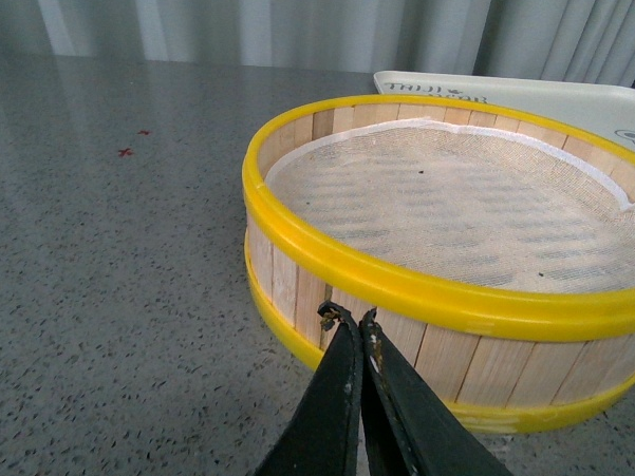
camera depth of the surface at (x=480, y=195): 26 centimetres
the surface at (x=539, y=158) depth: 28 centimetres
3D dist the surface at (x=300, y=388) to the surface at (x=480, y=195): 17 centimetres
